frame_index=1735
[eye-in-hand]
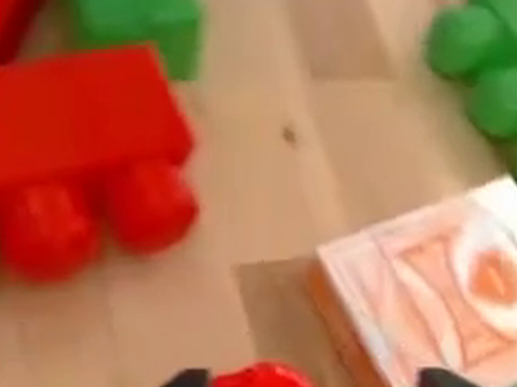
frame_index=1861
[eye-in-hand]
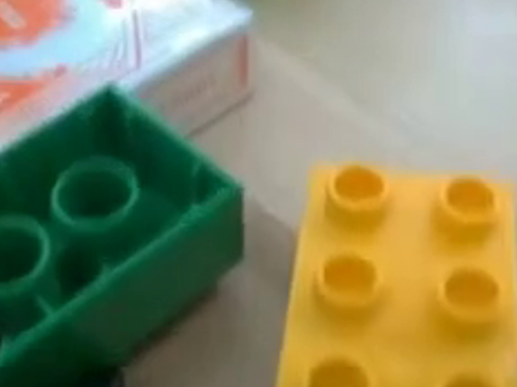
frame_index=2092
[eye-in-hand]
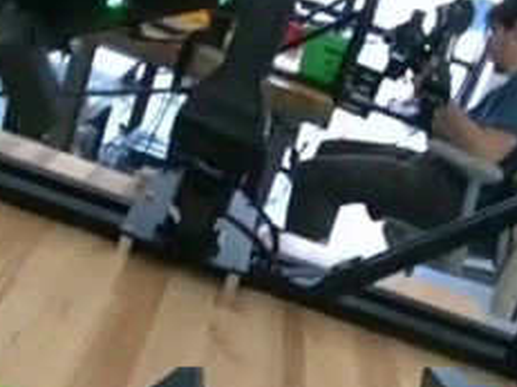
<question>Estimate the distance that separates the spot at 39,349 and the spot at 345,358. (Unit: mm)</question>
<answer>271</answer>
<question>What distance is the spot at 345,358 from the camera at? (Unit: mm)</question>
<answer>632</answer>
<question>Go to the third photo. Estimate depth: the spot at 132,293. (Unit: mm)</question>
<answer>611</answer>
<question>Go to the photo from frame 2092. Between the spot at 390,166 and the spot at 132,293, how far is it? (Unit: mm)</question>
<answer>1772</answer>
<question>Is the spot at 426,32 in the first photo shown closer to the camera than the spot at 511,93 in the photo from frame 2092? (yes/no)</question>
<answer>Yes</answer>
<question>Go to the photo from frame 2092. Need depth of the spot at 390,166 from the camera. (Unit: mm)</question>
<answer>2297</answer>
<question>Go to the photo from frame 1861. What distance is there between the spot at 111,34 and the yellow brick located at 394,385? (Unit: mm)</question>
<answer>81</answer>
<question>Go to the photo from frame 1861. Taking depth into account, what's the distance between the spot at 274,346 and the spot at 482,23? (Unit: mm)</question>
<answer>93</answer>
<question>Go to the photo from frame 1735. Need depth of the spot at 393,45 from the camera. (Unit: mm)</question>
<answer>314</answer>
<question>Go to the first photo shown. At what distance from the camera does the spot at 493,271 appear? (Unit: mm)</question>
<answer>249</answer>
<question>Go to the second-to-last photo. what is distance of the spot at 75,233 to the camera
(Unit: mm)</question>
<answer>101</answer>
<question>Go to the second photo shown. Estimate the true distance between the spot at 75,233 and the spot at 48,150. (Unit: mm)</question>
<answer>16</answer>
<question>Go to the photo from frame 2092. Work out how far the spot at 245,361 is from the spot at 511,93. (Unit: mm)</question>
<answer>1895</answer>
